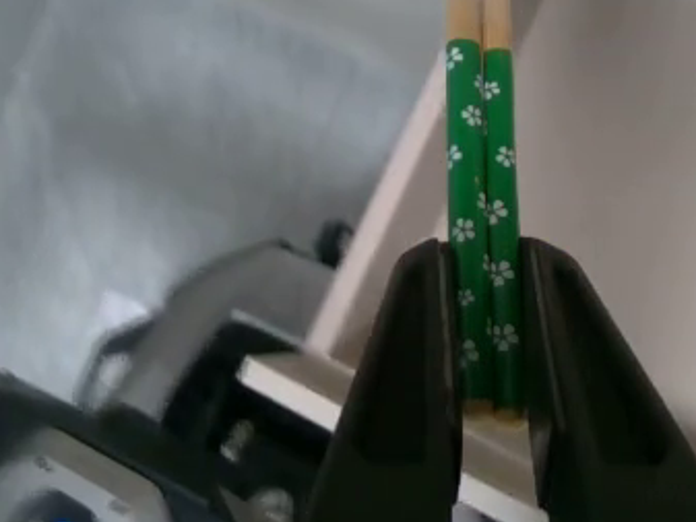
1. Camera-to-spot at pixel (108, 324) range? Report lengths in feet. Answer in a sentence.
The camera is separated from the spot at pixel (108, 324) by 4.0 feet.
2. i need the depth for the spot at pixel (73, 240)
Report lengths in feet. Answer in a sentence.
The depth of the spot at pixel (73, 240) is 4.1 feet.
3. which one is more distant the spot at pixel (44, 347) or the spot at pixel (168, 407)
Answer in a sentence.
Comparing the spot at pixel (44, 347) with the spot at pixel (168, 407), the object at greater depth is the spot at pixel (44, 347).
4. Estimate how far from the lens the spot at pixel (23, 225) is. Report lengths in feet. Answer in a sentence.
Looking through the camera, the spot at pixel (23, 225) is about 4.2 feet away.
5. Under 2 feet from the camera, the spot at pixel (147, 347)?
no
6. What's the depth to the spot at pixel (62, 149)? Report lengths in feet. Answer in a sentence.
Along the camera's viewing axis, the spot at pixel (62, 149) is 4.1 feet out.
